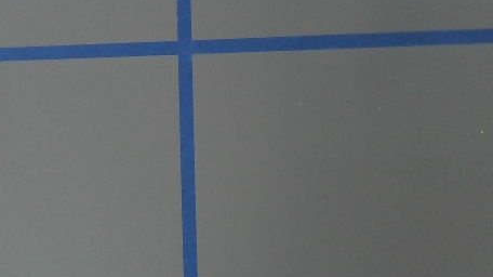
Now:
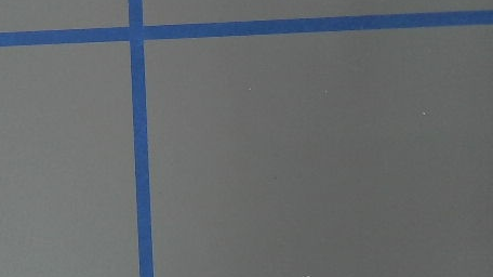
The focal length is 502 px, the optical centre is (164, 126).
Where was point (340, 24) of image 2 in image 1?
[393, 40]
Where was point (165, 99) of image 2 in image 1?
[213, 113]
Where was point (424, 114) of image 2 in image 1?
[480, 133]
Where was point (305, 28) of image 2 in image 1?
[357, 44]
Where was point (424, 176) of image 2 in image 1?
[480, 198]
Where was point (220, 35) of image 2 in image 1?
[269, 50]
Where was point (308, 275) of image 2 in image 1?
out of view
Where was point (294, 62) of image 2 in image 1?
[345, 78]
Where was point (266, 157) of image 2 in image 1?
[315, 174]
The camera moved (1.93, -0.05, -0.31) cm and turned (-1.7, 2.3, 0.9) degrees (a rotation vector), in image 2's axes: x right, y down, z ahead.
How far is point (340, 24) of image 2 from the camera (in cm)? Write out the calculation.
Match in image 1: (393, 40)
Lens distortion: small
Corrected for the turn = (393, 40) rotated by (1.7, -2.3, -0.9) degrees = (369, 23)
Parallax in x = 369 − 340 = 29 px
Pixels from centre = 369 − 164 = 205 px
Depth = (focal length × move right − pixels from centre × move ahead) ÷ parallax = (502 × 1.93 − 205 × (-0.31)) ÷ 29 = (968.86 − (-63.55)) ÷ 29 = 1032.41 ÷ 29 = 35.6 cm
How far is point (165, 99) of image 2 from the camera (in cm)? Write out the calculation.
Match in image 1: (213, 113)
Lens distortion: small
Corrected for the turn = (213, 113) rotated by (1.7, -2.3, -0.9) degrees = (192, 98)
Parallax in x = 192 − 165 = 27 px
Pixels from centre = 192 − 164 = 28 px
Depth = (focal length × move right − pixels from centre × move ahead) ÷ parallax = (502 × 1.93 − 28 × (-0.31)) ÷ 27 = (968.86 − (-8.68)) ÷ 27 = 977.54 ÷ 27 = 36.2 cm
